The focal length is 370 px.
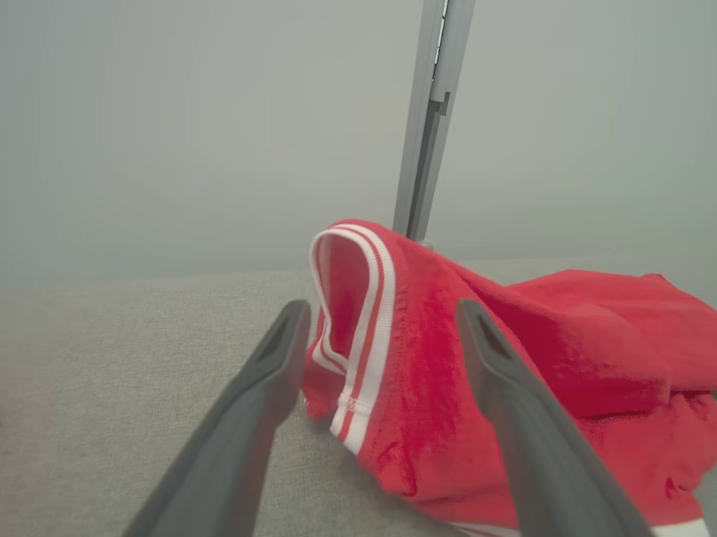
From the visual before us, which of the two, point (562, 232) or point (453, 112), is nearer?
point (453, 112)

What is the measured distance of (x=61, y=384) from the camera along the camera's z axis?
0.223 m

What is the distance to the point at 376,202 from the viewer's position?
614 millimetres

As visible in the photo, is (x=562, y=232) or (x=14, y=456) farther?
(x=562, y=232)

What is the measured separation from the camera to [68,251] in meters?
0.569

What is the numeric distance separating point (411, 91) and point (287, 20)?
0.613 ft

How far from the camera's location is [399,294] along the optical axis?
5.60 inches

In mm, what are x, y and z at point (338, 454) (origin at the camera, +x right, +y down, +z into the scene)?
(-10, 95, 190)

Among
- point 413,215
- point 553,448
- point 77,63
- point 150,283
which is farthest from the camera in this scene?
point 413,215

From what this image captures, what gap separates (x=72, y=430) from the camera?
197 mm

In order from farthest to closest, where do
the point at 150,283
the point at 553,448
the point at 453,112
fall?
the point at 453,112, the point at 150,283, the point at 553,448

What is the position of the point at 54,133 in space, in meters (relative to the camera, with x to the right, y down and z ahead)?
(-0.384, -0.171, 0.475)

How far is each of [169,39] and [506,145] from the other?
0.502 m

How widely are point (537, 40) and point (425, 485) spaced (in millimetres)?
606

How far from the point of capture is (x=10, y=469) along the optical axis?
0.178m

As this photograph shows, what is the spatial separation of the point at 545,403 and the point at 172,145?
22.07 inches

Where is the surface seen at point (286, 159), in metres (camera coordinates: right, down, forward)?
(-0.105, -0.160, 0.546)

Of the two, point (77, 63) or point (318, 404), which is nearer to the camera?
point (318, 404)

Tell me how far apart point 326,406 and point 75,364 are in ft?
0.549

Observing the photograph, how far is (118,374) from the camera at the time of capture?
0.757ft

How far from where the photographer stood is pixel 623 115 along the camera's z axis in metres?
0.590

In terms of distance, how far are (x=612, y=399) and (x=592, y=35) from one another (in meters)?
0.574

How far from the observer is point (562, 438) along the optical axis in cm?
6.0
